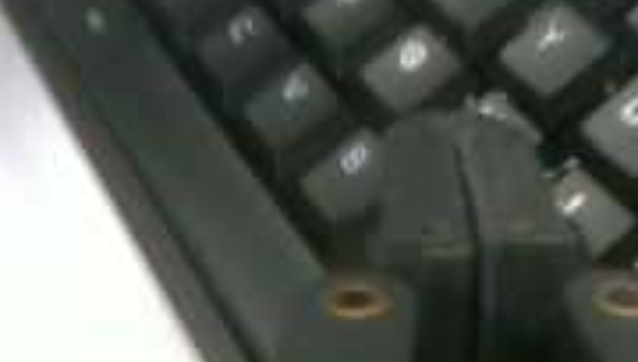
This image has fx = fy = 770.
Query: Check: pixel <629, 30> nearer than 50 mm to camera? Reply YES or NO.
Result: NO.
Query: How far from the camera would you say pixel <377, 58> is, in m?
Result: About 0.131 m.
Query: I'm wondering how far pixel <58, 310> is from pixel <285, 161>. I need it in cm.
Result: About 5.5 cm.
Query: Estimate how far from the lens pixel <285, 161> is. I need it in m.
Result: About 0.129 m.
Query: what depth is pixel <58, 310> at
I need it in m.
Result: About 0.149 m.
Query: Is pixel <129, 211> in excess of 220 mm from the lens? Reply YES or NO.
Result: NO.
